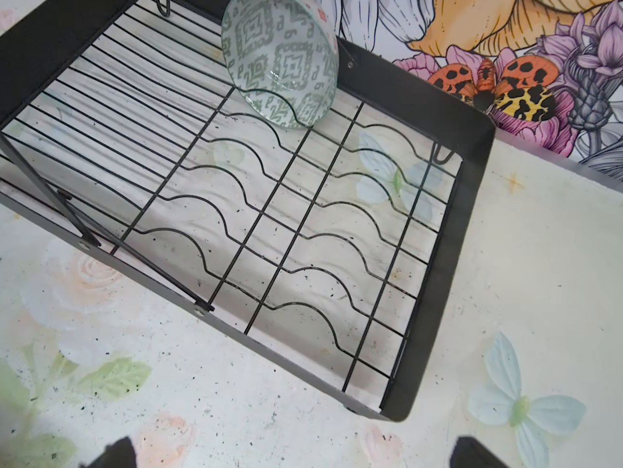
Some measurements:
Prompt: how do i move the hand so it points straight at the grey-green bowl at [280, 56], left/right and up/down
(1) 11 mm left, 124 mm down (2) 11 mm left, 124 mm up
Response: 2

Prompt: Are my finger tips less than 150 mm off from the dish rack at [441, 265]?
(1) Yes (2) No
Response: 2

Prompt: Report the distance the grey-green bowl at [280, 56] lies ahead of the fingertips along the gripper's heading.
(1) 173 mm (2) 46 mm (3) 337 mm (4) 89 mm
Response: 3

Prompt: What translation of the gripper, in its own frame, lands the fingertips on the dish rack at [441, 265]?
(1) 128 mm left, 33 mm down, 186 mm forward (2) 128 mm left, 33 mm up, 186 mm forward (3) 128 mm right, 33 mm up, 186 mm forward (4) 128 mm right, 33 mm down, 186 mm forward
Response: 4

